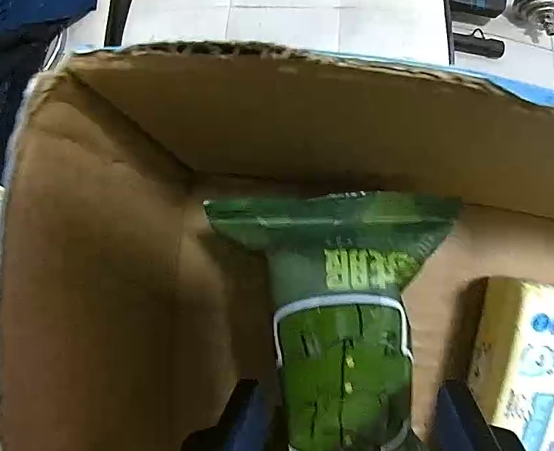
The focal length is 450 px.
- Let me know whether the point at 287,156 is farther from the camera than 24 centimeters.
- No.
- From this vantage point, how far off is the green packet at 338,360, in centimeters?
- 12.1 centimeters.
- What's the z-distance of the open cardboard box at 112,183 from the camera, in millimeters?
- 112 millimeters.
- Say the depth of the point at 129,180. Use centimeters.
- 12.1 centimeters.
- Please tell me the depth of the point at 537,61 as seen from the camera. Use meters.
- 0.882 meters.
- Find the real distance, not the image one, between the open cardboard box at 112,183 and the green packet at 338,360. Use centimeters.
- 7.9 centimeters.
